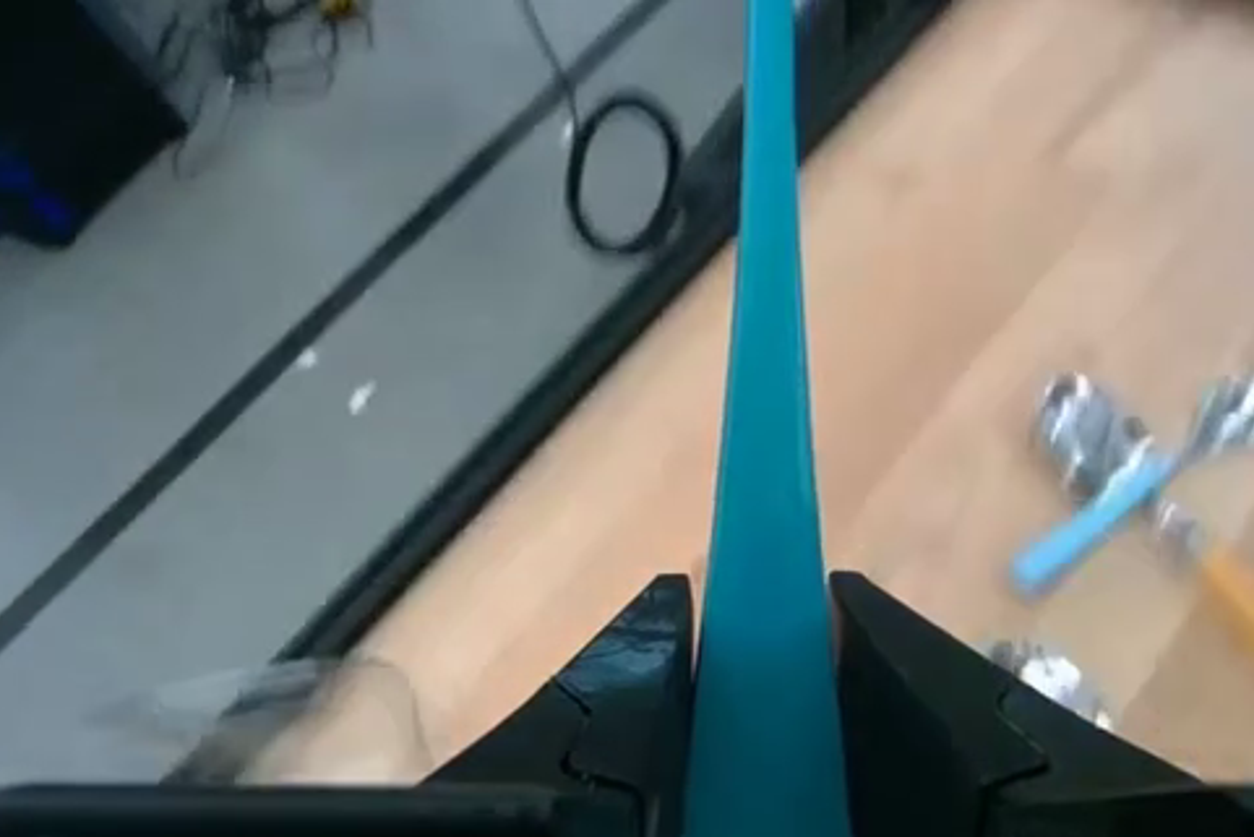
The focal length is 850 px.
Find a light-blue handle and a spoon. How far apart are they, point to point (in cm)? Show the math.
Light-blue handle: at (1072, 538), depth ≈ 37.5 cm
Spoon: at (1247, 402), depth ≈ 38.9 cm
Difference in the image plane ≈ 10.8 cm
Depth difference = 38.9 - 37.5 = 1.4 cm
Straight-line distance = √(difference in the image plane² + depth difference²) = √(10.8² + 1.4²) = 10.9 cm
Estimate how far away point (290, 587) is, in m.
1.465
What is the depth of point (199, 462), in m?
1.636
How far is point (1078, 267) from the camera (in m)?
0.444
